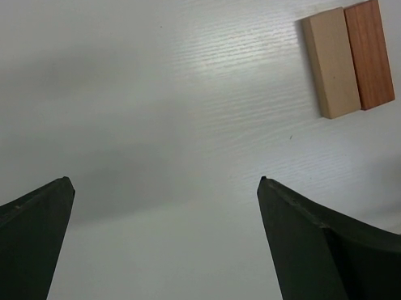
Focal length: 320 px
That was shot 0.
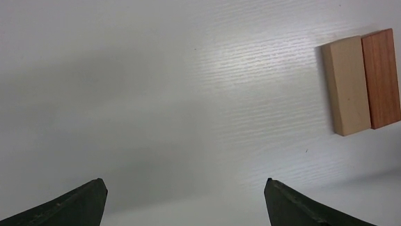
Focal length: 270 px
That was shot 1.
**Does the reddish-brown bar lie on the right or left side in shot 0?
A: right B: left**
A

